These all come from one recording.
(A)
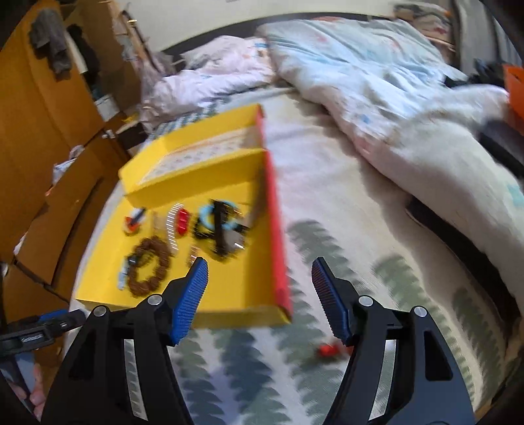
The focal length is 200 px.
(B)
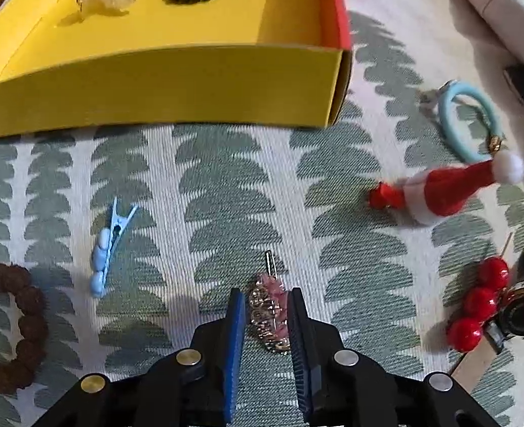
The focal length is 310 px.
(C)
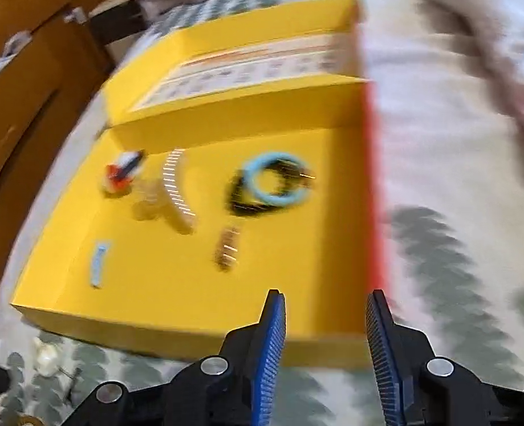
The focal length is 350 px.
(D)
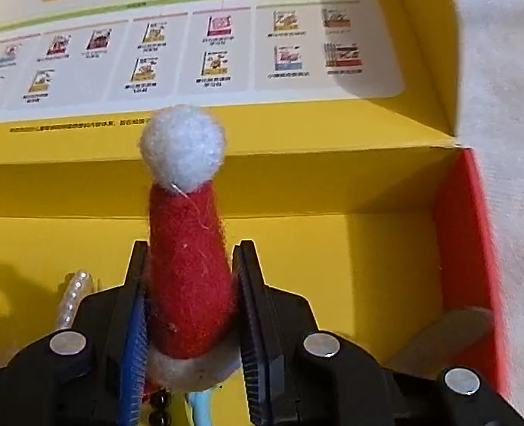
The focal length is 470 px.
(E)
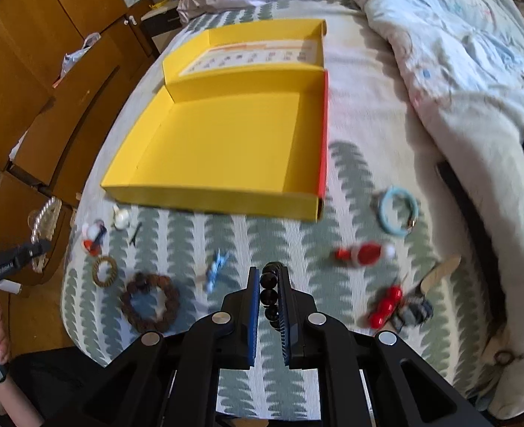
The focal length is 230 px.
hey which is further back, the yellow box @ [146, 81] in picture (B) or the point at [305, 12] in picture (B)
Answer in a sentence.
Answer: The point at [305, 12] in picture (B) is farther.
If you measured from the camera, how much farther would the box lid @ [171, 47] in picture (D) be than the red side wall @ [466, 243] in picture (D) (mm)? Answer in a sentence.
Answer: That's about 51 millimetres.
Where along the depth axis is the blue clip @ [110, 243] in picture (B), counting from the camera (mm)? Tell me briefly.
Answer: Maybe 157 millimetres.
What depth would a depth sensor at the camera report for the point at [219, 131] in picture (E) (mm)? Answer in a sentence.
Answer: The depth is 363 millimetres.
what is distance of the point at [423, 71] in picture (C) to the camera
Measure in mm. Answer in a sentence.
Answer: It's 380 millimetres away.
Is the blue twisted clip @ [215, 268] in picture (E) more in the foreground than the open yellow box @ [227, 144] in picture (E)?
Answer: yes
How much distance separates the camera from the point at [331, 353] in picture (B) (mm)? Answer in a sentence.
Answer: I'd estimate 80 millimetres.
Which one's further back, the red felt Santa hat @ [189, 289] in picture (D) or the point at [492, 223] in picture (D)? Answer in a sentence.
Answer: The point at [492, 223] in picture (D) is the more distant one.
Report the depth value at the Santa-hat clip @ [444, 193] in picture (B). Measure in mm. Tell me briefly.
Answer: Around 132 millimetres.
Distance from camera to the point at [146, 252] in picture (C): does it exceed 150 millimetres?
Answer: yes
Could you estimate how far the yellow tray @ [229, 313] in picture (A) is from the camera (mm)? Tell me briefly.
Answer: About 151 millimetres.
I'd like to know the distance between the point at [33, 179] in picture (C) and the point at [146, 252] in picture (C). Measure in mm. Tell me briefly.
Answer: 1012 millimetres
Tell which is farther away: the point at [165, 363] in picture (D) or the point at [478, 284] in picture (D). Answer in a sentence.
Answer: My answer is the point at [478, 284] in picture (D).
